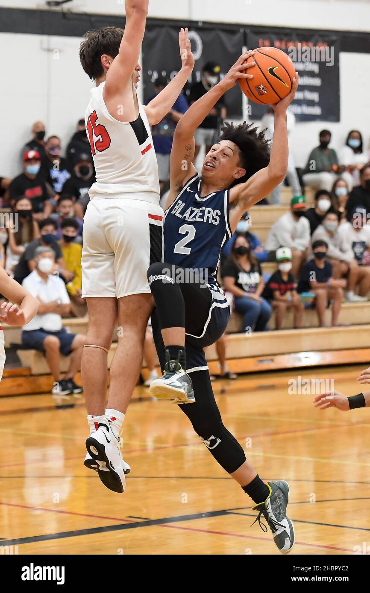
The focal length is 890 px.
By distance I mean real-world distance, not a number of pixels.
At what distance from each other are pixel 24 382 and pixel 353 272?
18.3ft

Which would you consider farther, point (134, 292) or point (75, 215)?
point (75, 215)

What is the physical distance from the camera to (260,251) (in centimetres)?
1288

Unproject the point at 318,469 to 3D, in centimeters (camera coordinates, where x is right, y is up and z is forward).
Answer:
(99, -129, 662)

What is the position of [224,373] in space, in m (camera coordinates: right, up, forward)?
(0.52, -1.01, 11.68)

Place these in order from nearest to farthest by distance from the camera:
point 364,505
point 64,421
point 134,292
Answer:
1. point 134,292
2. point 364,505
3. point 64,421

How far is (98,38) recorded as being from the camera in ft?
14.3

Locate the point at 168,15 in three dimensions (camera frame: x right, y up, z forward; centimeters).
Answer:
(-28, 483, 1527)

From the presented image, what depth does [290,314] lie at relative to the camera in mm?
12898

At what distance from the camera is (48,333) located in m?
10.5

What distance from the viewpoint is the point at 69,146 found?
13.5 m

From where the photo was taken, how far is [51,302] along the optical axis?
10414 millimetres

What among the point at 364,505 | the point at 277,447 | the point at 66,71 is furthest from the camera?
the point at 66,71

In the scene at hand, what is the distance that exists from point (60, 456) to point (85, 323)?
3920 mm

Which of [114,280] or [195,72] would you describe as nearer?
[114,280]

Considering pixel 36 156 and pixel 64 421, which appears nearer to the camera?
pixel 64 421

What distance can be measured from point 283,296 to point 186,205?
318 inches

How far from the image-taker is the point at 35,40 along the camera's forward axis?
14.1 meters

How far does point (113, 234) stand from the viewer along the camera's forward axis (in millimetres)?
4289

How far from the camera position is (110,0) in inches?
575

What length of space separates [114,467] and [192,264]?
107 centimetres

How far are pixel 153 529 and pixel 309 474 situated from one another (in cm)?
177

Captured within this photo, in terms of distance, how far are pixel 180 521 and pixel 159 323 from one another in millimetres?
1517
